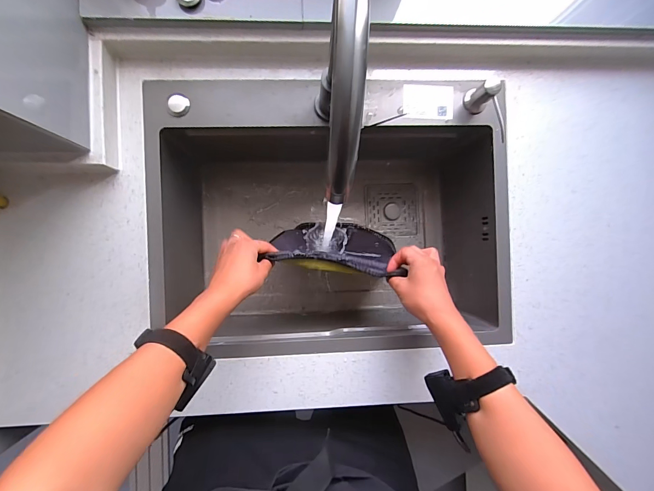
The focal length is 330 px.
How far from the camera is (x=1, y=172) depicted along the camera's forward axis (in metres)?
0.508

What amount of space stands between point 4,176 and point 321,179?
0.538 meters

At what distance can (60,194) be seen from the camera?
0.526 meters

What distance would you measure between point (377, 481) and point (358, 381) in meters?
0.147

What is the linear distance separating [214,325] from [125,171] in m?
0.305

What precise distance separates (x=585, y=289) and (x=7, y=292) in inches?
38.54

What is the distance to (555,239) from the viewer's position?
57.7cm

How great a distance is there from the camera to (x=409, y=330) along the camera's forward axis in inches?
23.38

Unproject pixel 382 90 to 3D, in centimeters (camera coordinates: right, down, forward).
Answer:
(9.2, -25.9, 55.4)

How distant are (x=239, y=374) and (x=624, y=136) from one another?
0.809 m

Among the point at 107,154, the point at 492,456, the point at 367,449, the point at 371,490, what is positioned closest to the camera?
the point at 492,456

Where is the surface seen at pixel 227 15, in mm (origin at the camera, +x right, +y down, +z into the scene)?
(-145, -335, 484)

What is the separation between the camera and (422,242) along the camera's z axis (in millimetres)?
781

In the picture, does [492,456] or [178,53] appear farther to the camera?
[178,53]

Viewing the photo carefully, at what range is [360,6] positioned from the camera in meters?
0.216

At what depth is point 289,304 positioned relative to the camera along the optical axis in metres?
0.753

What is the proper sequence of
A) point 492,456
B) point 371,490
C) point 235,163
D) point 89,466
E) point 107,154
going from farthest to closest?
point 235,163 → point 107,154 → point 371,490 → point 492,456 → point 89,466

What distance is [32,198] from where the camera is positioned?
1.727ft

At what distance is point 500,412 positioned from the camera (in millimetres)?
358

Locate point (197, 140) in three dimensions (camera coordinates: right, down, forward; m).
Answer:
(-0.267, -0.216, 0.686)

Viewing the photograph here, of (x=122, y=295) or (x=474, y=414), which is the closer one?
(x=474, y=414)

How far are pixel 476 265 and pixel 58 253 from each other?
72.2cm
